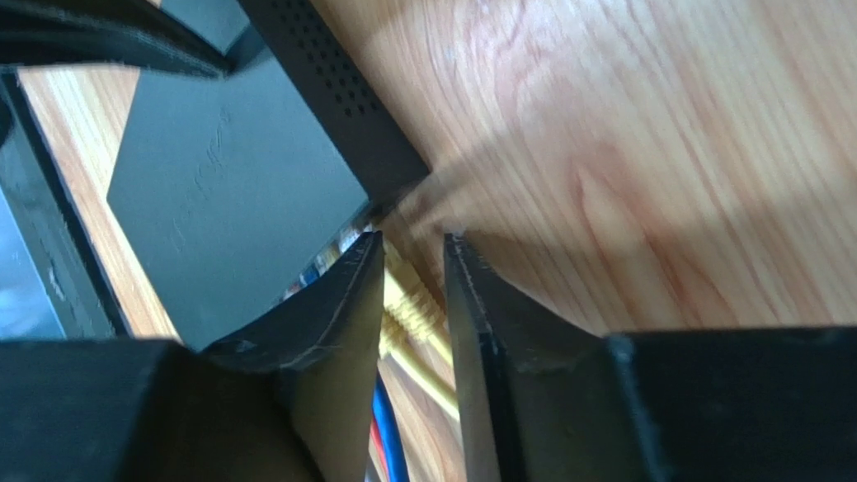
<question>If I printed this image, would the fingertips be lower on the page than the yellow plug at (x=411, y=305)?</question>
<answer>no</answer>
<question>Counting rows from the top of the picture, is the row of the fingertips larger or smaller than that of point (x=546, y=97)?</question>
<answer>larger</answer>
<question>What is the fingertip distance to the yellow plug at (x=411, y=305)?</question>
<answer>0.022 m</answer>
